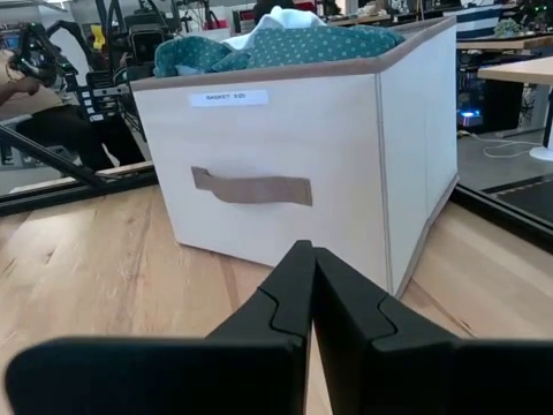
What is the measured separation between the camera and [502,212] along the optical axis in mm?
441

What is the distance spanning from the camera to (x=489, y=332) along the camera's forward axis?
0.30 meters

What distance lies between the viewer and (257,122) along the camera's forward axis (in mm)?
330

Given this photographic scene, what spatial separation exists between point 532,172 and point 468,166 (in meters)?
0.38

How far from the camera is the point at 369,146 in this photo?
279mm

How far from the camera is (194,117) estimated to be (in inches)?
14.63

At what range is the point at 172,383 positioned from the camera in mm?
35

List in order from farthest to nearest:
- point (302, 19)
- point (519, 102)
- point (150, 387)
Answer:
point (519, 102), point (302, 19), point (150, 387)

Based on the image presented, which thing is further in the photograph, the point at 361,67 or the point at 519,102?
the point at 519,102

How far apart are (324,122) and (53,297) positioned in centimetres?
35.7

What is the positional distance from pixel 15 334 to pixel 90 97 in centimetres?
228.7

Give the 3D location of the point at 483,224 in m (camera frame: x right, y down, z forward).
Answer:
(0.250, 0.020, 0.451)

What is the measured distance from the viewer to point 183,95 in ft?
1.20

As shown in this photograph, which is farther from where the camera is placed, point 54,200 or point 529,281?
point 54,200

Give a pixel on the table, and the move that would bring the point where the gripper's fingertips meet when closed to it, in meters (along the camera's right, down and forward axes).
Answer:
(78, 277), offset (-0.250, 0.066, 0.340)

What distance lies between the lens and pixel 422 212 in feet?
1.28

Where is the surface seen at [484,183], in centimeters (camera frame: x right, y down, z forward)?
(130.2, -14.8, 233.9)

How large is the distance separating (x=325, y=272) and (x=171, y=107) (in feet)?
1.12
